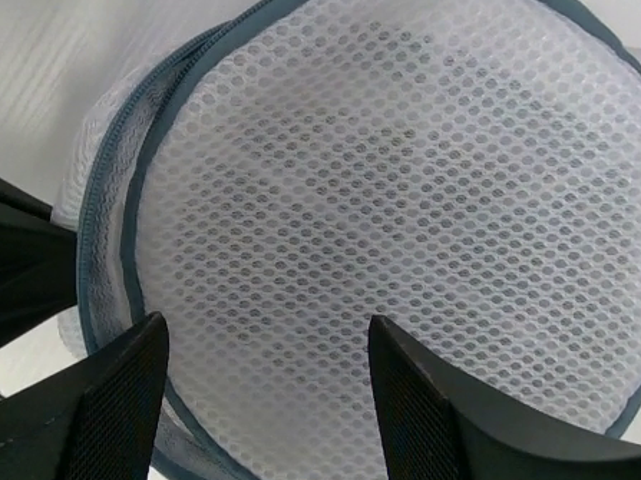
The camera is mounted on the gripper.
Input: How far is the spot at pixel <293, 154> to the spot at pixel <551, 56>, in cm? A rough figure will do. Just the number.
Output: 7
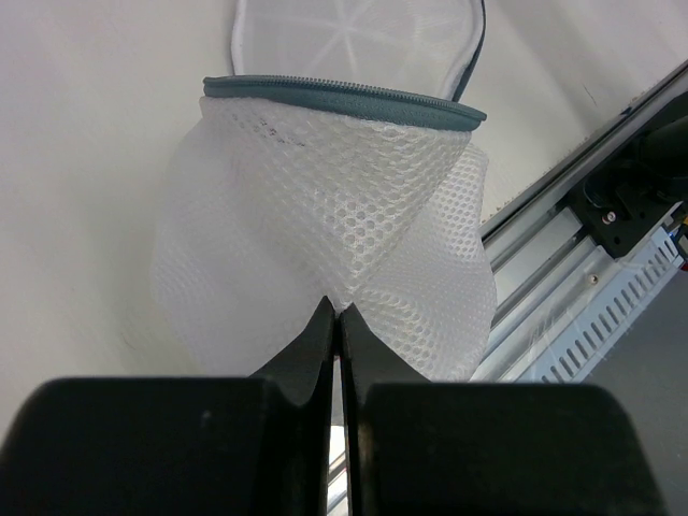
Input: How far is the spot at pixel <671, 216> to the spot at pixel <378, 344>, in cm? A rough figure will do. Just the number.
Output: 41
